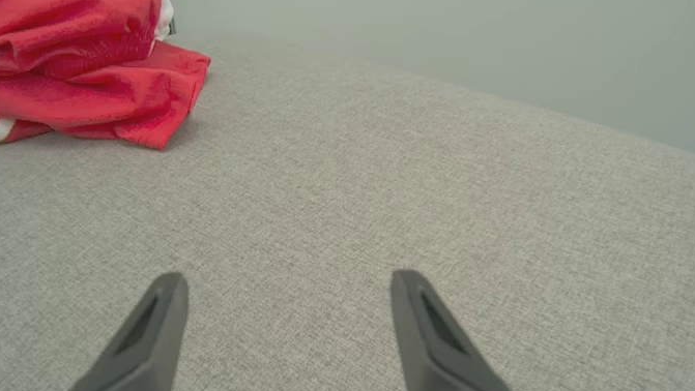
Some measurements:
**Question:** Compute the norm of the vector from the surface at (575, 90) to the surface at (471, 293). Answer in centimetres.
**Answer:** 53.4 cm

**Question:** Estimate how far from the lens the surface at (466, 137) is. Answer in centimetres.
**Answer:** 36.1 cm

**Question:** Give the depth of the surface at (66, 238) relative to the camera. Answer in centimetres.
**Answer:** 26.1 cm

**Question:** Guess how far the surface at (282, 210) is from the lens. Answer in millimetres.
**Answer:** 281 mm

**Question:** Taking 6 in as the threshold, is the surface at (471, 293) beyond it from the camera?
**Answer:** yes

